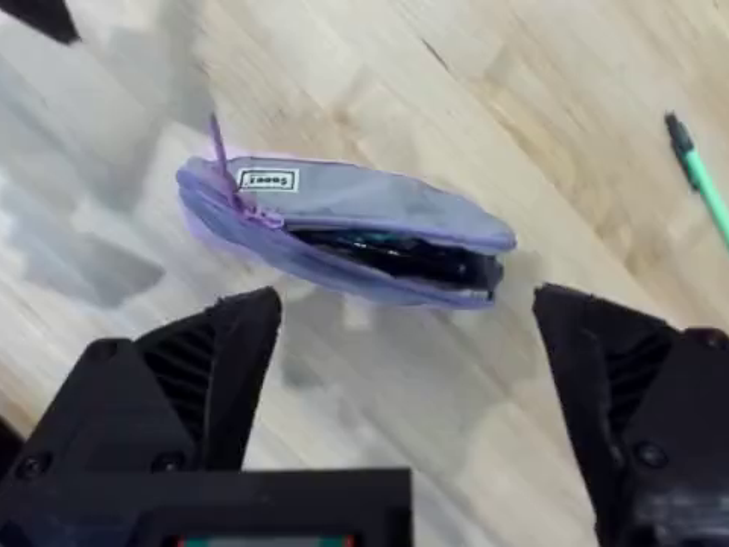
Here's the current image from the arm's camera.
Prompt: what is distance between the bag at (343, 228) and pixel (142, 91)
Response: Around 19.4 centimetres, point to point.

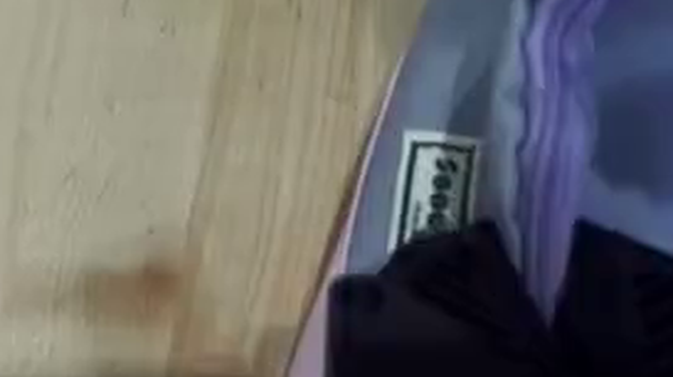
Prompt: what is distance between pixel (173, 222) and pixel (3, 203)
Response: Around 4.8 centimetres, point to point.

